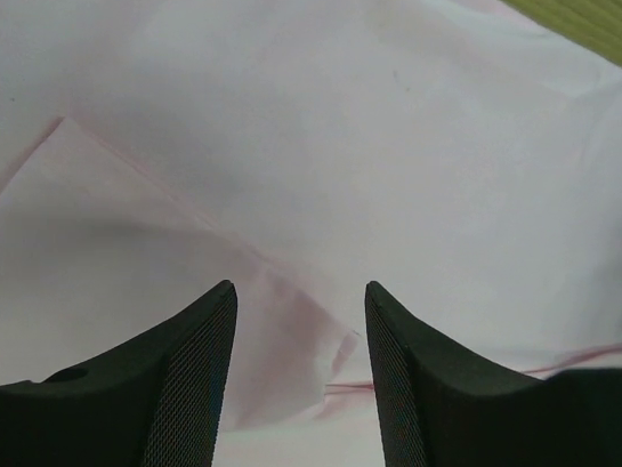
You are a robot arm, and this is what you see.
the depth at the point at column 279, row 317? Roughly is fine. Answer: 21 cm
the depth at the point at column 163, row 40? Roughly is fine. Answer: 16 cm
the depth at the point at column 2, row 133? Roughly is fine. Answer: 15 cm
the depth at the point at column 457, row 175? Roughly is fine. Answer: 25 cm
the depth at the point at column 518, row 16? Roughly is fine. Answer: 24 cm
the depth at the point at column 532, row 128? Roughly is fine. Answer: 27 cm
